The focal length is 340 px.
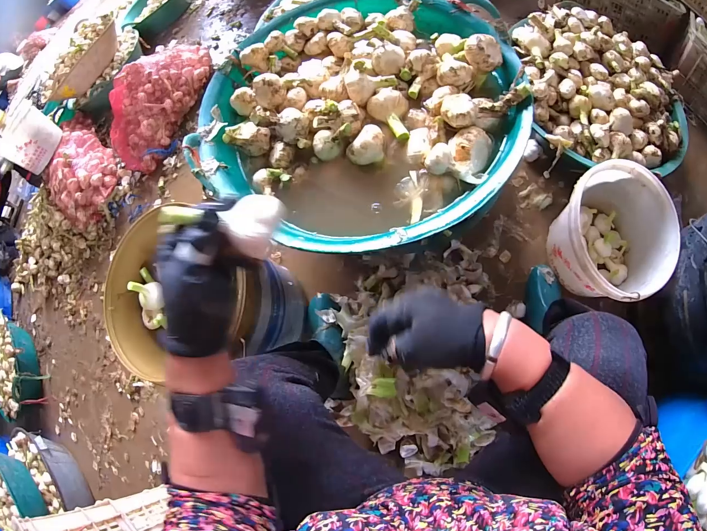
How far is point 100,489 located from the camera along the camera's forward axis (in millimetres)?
778

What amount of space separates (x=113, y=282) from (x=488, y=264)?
0.79 m

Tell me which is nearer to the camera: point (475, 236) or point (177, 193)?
point (475, 236)

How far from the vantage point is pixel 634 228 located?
1.832ft

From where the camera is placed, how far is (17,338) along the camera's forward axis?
851 millimetres

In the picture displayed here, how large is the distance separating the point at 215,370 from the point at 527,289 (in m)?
0.66

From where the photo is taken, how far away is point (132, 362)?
47.8 cm

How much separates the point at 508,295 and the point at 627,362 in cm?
47.2

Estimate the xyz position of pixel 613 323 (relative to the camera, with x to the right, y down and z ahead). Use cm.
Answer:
(28.1, 6.4, 28.5)

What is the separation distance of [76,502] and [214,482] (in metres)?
1.09

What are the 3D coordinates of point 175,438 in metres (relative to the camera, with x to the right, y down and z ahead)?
(-0.163, 0.163, 0.257)

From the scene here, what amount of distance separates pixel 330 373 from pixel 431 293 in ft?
1.09

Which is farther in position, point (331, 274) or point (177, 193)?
point (177, 193)

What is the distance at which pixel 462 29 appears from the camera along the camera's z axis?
49.6 cm

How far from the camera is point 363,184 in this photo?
1.605ft

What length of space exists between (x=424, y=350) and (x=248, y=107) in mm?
523

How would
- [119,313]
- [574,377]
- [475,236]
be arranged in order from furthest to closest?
[475,236]
[119,313]
[574,377]

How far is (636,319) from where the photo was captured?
1.852ft

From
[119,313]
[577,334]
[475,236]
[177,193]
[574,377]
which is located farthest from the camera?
[177,193]

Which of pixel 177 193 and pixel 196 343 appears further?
pixel 177 193

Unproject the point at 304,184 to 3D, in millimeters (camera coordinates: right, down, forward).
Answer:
(-75, -124, 512)

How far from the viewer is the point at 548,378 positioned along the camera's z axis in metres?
0.23

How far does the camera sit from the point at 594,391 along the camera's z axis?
0.21 metres
